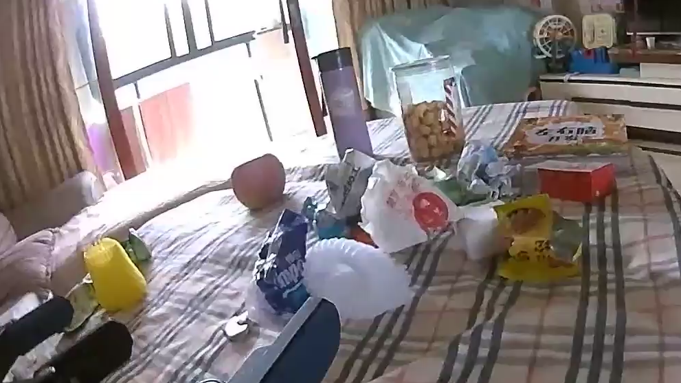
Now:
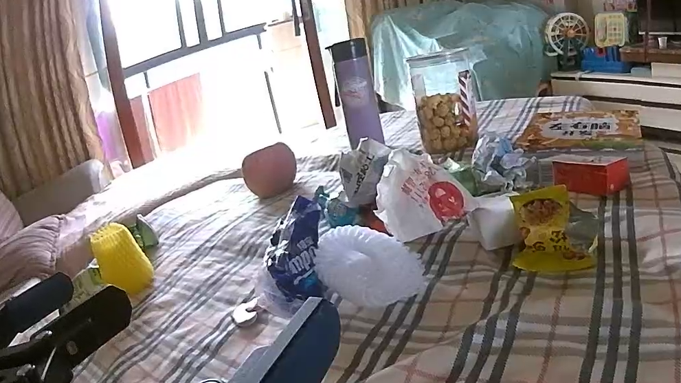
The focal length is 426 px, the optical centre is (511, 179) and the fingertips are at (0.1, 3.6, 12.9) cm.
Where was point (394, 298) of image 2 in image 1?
[381, 309]
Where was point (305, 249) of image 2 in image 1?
[293, 262]
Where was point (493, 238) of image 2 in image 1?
[477, 248]
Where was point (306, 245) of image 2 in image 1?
[294, 258]
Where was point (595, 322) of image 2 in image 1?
[580, 331]
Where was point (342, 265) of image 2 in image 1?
[329, 278]
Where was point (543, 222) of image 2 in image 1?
[527, 231]
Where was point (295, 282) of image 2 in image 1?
[284, 295]
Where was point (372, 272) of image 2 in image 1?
[359, 285]
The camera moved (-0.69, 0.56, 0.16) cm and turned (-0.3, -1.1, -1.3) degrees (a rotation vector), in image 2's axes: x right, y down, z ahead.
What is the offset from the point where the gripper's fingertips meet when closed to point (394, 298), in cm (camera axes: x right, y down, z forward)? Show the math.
Match in image 1: (381, 309)
Lens distortion: small
With the camera's turn undone = (381, 309) rotated by (0.3, 1.1, 1.3) degrees = (387, 303)
Parallax in x = 387 - 394 = -7 px, too small to triangulate
Estimated depth ~ 30.9 cm
Right of the camera ~ -9.0 cm
Down from the camera ~ 9.1 cm
From the fingertips = (right, down, depth) - fingertips = (-9.0, 9.1, 30.9) - (0.1, 3.6, 12.9) = (-9.1, 5.5, 18.0) cm
Would the fingertips close on that exact spot? no
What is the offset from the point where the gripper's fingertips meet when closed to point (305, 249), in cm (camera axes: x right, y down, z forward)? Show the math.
Match in image 1: (293, 262)
Lens distortion: too large to triangulate
Estimated depth ~ 32.2 cm
Right of the camera ~ -17.2 cm
Down from the camera ~ 5.8 cm
From the fingertips = (right, down, depth) - fingertips = (-17.2, 5.8, 32.2) - (0.1, 3.6, 12.9) = (-17.3, 2.2, 19.3) cm
Would the fingertips close on that exact spot? no
